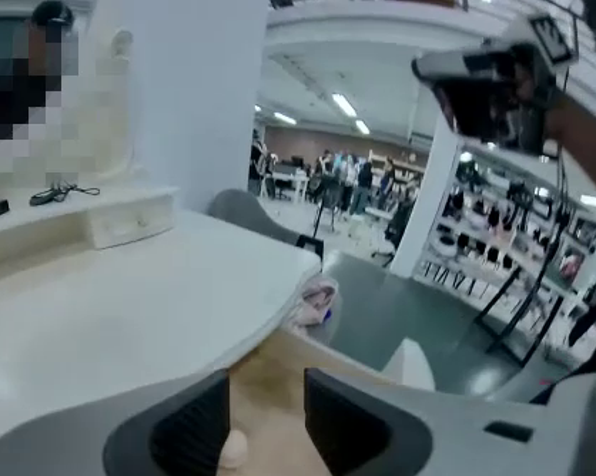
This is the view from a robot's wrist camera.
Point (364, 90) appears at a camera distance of 151in.
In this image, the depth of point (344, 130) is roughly 202in.
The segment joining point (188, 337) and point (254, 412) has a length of 6in.
